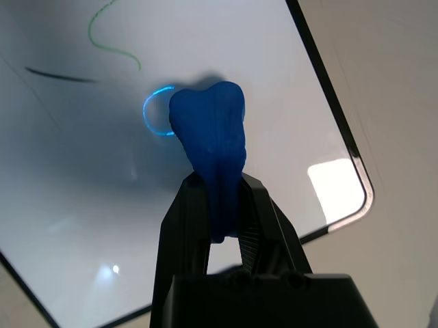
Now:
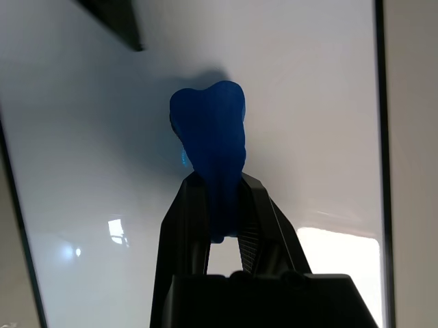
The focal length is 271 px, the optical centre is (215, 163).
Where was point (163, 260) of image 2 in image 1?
on the gripper
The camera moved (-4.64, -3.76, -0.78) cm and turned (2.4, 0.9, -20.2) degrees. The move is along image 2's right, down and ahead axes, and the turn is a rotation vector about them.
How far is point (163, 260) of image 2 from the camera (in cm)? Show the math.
Match in image 1: it moves with the camera, so can't triangulate
Depth ≈ 7.7 cm
